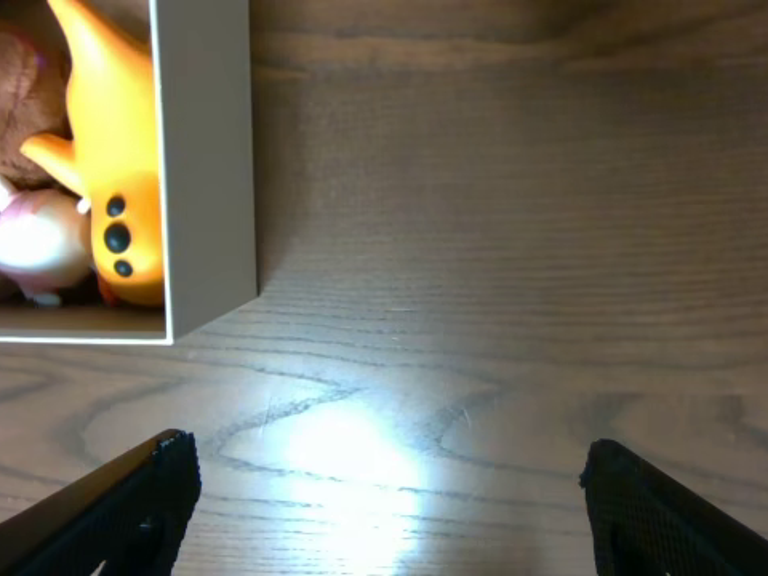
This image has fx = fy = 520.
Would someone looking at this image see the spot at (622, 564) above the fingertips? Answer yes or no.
No.
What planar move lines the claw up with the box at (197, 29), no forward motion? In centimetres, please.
8 cm to the left; 8 cm up.
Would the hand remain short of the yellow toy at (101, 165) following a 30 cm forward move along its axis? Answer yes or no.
No.
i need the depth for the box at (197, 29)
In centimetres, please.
About 23 cm.
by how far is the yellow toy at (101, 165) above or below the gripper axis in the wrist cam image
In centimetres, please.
2 cm up.
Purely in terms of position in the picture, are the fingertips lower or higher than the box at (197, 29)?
Lower.
